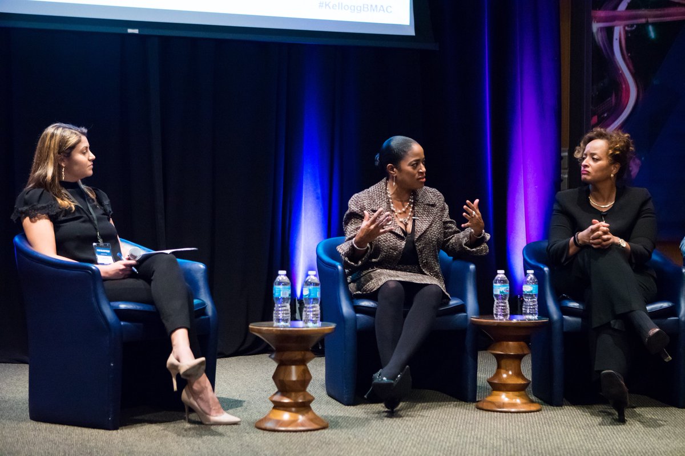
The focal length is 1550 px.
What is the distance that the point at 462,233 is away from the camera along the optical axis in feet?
22.5

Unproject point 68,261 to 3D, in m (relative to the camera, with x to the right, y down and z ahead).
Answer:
(-0.97, 0.12, 5.48)

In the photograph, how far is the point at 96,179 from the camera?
27.3ft

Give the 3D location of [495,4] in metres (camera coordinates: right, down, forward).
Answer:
(0.97, -1.41, 9.78)

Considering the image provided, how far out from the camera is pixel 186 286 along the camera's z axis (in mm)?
5668

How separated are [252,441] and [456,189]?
15.7 ft

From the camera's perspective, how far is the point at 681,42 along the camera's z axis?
9531mm

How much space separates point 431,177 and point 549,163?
83 centimetres

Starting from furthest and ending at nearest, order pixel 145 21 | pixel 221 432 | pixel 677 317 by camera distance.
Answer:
pixel 145 21 > pixel 677 317 > pixel 221 432

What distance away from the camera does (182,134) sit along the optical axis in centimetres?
866

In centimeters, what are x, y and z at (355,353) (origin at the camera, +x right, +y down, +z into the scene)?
(5, 51, 629)

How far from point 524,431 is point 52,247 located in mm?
1849

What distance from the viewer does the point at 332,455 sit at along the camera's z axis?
4680 millimetres

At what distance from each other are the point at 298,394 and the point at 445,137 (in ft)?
14.5

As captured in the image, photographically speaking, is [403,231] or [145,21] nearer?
[403,231]

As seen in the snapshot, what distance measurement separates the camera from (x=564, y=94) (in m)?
10.1

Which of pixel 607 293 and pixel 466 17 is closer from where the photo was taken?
pixel 607 293

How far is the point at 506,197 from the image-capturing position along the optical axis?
9820 millimetres

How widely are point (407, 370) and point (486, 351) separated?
4109 mm

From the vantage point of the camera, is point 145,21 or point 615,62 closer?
point 145,21

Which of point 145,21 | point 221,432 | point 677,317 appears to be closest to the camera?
point 221,432

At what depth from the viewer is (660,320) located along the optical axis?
20.6 ft

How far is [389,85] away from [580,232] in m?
3.18
